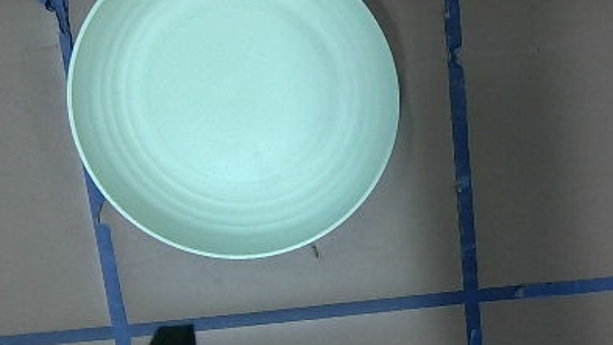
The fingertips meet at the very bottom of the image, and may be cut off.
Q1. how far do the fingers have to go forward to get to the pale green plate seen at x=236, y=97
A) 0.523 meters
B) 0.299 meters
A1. B) 0.299 meters

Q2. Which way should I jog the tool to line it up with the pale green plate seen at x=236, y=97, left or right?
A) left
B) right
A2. A) left

